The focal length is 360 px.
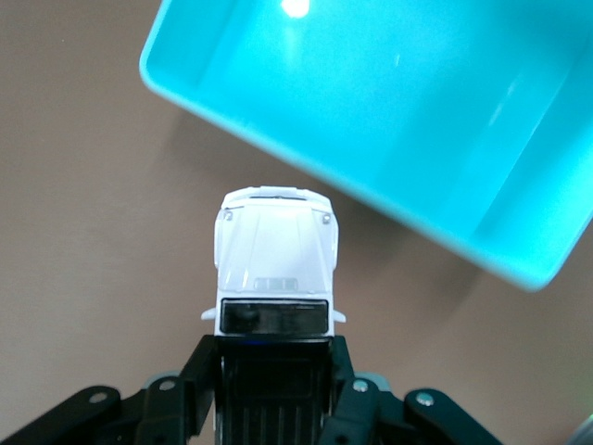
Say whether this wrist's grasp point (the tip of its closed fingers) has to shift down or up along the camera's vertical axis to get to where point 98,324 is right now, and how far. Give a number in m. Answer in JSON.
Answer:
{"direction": "down", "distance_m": 0.038}

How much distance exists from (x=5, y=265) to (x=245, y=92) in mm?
273

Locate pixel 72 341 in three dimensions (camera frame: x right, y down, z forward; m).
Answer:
(-0.221, 0.115, 0.348)

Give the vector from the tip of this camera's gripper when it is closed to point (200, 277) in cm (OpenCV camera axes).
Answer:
(-8.4, -0.8, 18.2)

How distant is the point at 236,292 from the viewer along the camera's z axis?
14.1 cm

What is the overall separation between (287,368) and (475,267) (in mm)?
299

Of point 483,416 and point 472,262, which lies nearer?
point 472,262

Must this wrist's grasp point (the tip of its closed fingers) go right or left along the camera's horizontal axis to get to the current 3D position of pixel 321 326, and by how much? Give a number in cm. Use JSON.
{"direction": "right", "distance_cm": 2.0}

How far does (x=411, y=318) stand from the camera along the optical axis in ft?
1.223

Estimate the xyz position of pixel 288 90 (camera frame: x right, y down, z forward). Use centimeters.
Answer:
(-0.9, -11.9, 31.9)

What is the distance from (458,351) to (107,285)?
0.366 metres

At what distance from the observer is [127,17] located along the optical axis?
29.8 centimetres

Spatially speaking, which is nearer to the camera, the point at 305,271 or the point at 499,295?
the point at 305,271

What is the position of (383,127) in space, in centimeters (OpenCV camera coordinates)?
(7.8, -9.0, 33.2)

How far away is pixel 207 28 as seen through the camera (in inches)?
10.71

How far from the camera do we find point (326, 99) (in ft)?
1.062

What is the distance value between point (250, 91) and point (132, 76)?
10.2 centimetres

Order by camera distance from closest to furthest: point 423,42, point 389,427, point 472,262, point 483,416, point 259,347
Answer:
1. point 389,427
2. point 259,347
3. point 423,42
4. point 472,262
5. point 483,416

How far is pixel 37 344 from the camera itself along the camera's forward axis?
0.345 m

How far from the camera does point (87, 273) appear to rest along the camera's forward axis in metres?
0.336

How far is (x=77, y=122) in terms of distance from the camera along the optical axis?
311mm

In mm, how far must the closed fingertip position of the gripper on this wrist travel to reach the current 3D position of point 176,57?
208

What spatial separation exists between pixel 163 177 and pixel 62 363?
213 millimetres

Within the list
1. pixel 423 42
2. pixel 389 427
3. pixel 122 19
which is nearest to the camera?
pixel 389 427

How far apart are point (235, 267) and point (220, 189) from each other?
20.1 centimetres

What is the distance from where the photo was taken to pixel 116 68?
30.5 cm

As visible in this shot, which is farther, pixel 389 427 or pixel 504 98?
pixel 504 98
